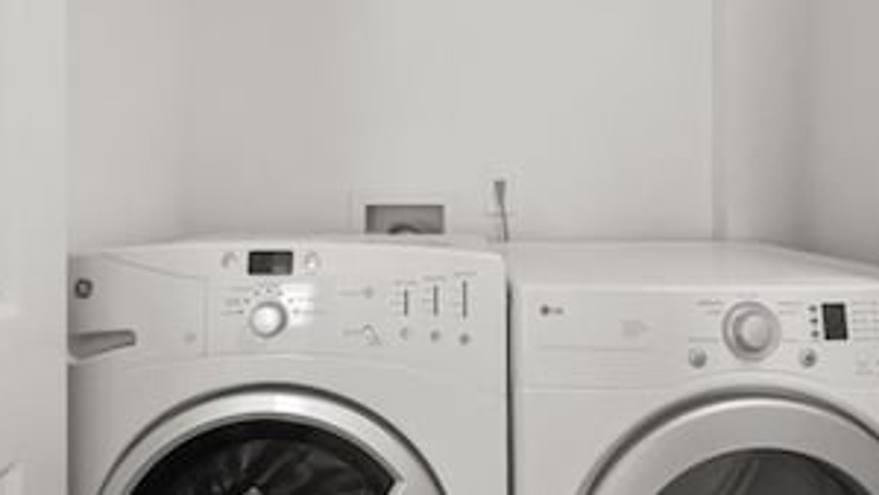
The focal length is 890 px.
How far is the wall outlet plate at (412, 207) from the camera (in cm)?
216.0
